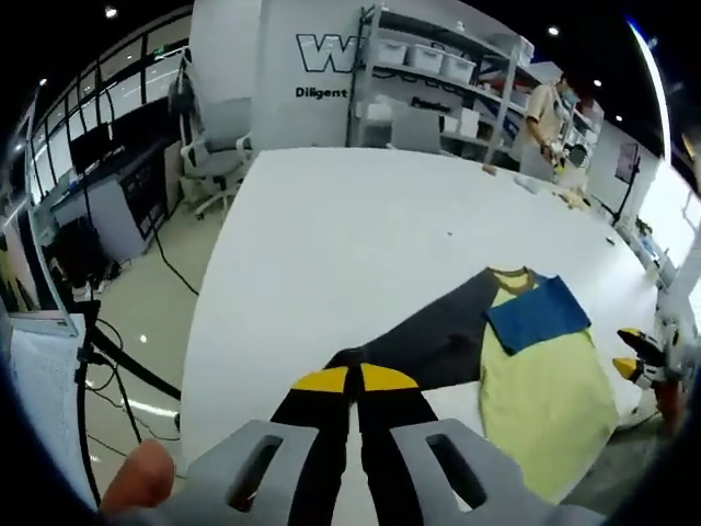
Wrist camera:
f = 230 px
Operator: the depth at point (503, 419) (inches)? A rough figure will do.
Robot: 8 inches.
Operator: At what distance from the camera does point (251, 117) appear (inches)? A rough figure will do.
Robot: 60 inches.
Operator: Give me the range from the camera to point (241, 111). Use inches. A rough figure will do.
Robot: 57 inches.
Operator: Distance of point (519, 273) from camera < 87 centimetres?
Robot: Yes.
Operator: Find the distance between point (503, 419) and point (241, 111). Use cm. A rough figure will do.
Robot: 223 centimetres.
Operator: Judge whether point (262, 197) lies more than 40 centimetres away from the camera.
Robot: Yes.
